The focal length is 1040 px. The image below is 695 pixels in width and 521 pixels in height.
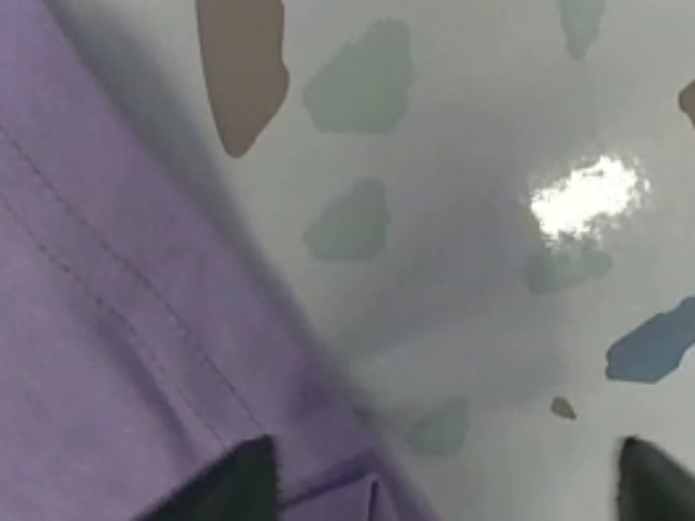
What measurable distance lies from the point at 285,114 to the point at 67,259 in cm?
3.8

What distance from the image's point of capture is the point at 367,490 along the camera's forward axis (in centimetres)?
16.9

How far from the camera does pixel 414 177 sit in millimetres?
152

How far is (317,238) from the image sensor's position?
15.5 centimetres

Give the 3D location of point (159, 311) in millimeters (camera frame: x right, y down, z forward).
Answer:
(-27, 8, 157)

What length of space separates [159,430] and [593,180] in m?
0.077

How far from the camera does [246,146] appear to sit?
0.149 meters

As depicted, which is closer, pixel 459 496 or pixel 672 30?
pixel 672 30

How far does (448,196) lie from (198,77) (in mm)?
39

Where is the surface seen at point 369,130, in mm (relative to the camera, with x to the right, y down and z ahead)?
(3, -18, 149)

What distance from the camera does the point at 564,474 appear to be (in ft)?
0.565

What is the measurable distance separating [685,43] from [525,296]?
44 millimetres

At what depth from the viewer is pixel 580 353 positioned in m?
0.164

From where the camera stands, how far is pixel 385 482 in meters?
0.170

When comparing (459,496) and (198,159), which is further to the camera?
(459,496)

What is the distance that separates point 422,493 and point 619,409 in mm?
36

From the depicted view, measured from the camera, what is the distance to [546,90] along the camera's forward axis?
0.487 ft

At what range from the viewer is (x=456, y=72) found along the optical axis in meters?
0.147

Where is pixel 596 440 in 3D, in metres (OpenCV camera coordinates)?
(0.042, 0.030, 0.170)

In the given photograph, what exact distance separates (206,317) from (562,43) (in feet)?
0.214
